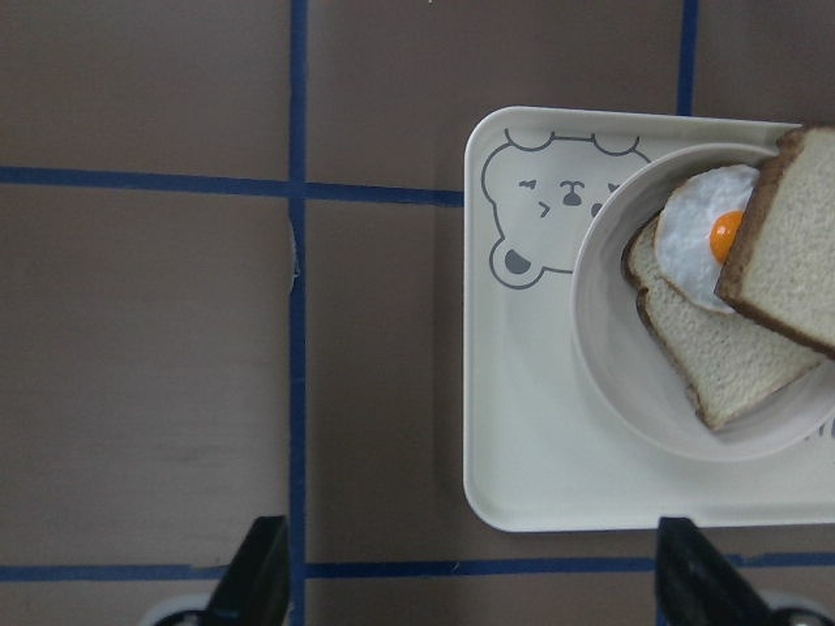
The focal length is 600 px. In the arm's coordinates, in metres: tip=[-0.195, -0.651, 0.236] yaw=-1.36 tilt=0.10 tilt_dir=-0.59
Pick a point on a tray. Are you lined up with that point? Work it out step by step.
Tray: pixel (552, 462)
Spot straight below the gripper: (413, 389)
Error right in the image ~ 0.092 m
Error up in the image ~ -0.050 m
Image right, in the arm's axes = (cos(yaw), sin(yaw)) = (cos(-1.36), sin(-1.36)) = (0.209, -0.978)
Image up, in the arm's axes = (-sin(yaw), cos(yaw)) = (0.978, 0.209)
Move = error right * image right + error up * image up = 0.092 * (0.209, -0.978) + (-0.050) * (0.978, 0.209) = (-0.030, -0.100) m
New position = tip + move = (-0.195, -0.651) + (-0.030, -0.100) = (-0.225, -0.751) m
Distance to move = sqrt((-0.030)**2 + (-0.100)**2) = 0.104 m
Lined up (within 0.02 m)? 0.104 >= 0.02, so no
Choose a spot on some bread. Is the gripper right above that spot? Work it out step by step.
Bread: pixel (732, 361)
Spot straight below the gripper: (413, 389)
Error right in the image ~ 0.192 m
Error up in the image ~ 0.019 m
Image right, in the arm's axes = (cos(yaw), sin(yaw)) = (cos(-1.36), sin(-1.36)) = (0.209, -0.978)
Image up, in the arm's axes = (-sin(yaw), cos(yaw)) = (0.978, 0.209)
Move = error right * image right + error up * image up = 0.192 * (0.209, -0.978) + 0.019 * (0.978, 0.209) = (0.059, -0.184) m
New position = tip + move = (-0.195, -0.651) + (0.059, -0.184) = (-0.136, -0.835) m
Distance to move = sqrt(0.059**2 + (-0.184)**2) = 0.193 m
Lined up (within 0.02 m)? 0.193 >= 0.02, so no
